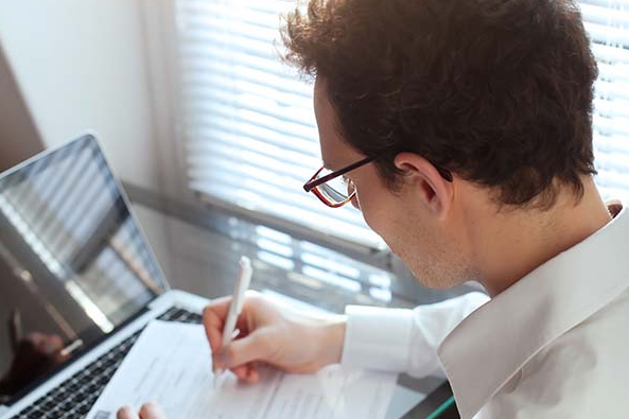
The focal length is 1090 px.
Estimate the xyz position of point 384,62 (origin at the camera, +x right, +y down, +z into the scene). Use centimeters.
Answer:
(7, -14, 105)

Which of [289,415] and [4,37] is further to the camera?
[4,37]

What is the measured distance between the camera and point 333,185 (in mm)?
1236

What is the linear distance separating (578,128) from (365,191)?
23cm

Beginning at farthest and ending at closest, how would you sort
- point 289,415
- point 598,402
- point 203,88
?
point 203,88, point 289,415, point 598,402

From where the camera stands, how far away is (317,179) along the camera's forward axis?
1.19 m

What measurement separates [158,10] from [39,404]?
0.82m

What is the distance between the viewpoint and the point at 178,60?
2008 mm

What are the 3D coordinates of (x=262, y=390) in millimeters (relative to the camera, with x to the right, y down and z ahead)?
(-69, 242, 1441)

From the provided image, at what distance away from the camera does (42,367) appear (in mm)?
1521

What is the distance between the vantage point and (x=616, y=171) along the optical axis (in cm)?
160

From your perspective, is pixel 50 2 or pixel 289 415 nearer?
pixel 289 415

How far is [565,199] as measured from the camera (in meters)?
1.11

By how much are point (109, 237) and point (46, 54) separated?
353 mm

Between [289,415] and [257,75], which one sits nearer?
[289,415]

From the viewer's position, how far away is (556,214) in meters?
1.11

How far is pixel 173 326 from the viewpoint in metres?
1.60

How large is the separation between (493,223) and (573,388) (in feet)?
0.63

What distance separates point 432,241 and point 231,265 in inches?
26.4

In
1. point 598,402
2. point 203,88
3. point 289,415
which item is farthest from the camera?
point 203,88

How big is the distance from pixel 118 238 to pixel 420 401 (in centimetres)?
55

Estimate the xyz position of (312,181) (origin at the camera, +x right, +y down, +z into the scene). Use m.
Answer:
(0.00, -0.03, 1.20)

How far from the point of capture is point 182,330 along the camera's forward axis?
159 cm
